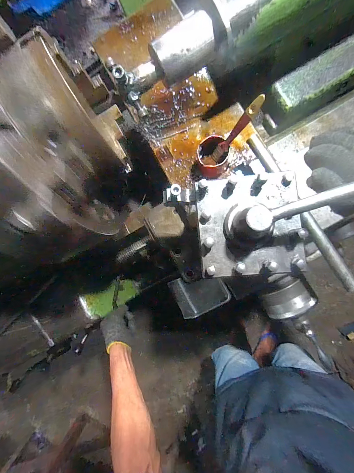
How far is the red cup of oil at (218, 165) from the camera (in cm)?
44.9
